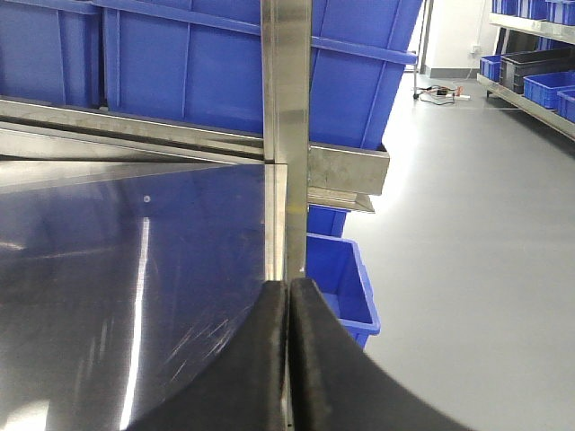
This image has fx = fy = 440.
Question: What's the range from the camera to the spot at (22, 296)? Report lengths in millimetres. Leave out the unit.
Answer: 359

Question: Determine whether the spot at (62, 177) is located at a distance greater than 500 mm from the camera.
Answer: Yes

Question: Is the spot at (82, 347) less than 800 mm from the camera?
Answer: Yes

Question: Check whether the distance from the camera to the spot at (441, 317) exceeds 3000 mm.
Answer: No

